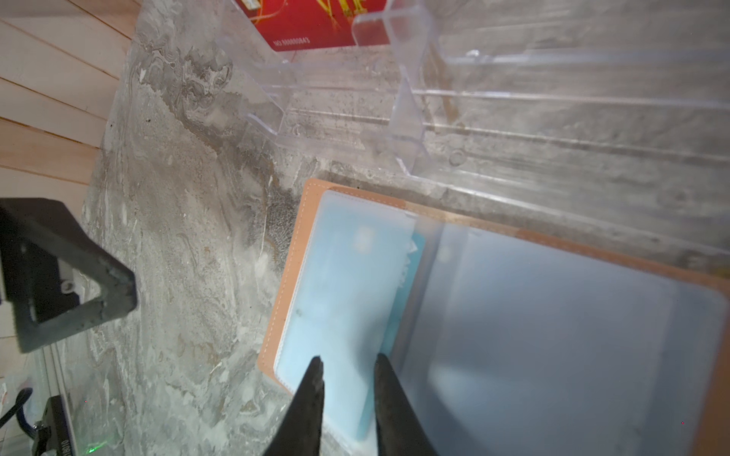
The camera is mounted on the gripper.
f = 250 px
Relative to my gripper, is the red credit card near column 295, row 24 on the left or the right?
left

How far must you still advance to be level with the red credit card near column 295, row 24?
About 8.7 cm, forward only.

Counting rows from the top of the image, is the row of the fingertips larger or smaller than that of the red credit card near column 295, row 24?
The row number is larger for the fingertips.

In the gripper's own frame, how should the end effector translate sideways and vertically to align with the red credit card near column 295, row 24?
You'd move 2.8 cm to the left and 11.4 cm up.

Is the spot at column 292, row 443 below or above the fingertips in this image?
In the image, the spot at column 292, row 443 is below the fingertips.

